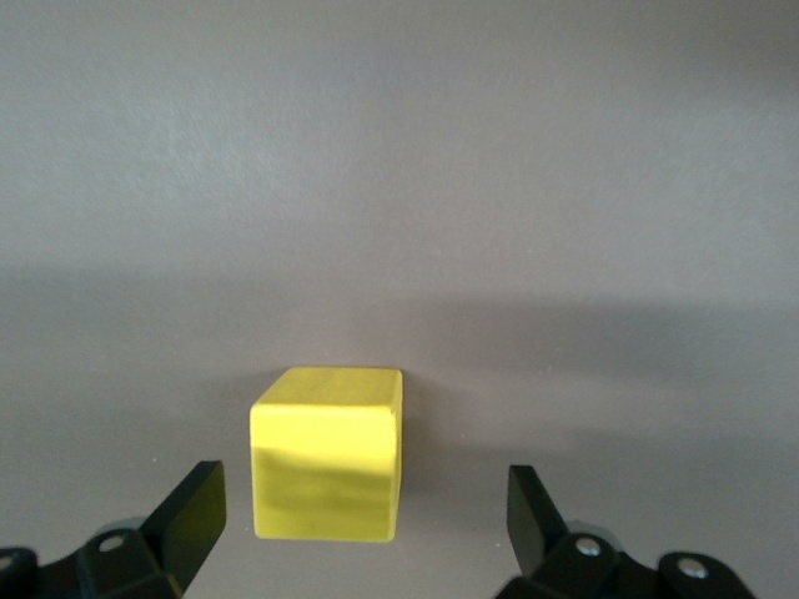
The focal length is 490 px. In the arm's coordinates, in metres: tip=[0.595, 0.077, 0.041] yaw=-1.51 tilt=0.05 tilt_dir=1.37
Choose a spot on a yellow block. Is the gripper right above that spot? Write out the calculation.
Yellow block: at (327, 453)
Going straight down, the gripper lands at: (370, 477)
Error right in the picture ≈ -0.014 m
Error up in the picture ≈ 0.009 m
Picture right, in the arm's axes = (cos(yaw), sin(yaw)) = (cos(-1.51), sin(-1.51)) = (0.061, -0.998)
Picture up, in the arm's axes = (-sin(yaw), cos(yaw)) = (0.998, 0.061)
Move = error right × picture right + error up × picture up = -0.014 × (0.061, -0.998) + 0.009 × (0.998, 0.061) = (0.008, 0.015) m
New position = tip + move = (0.595, 0.077) + (0.008, 0.015) = (0.603, 0.092) m
Length of the move = √(0.008² + 0.015²) = 0.017 m
Lined up (within 0.02 m)? 0.017 < 0.02, so yes
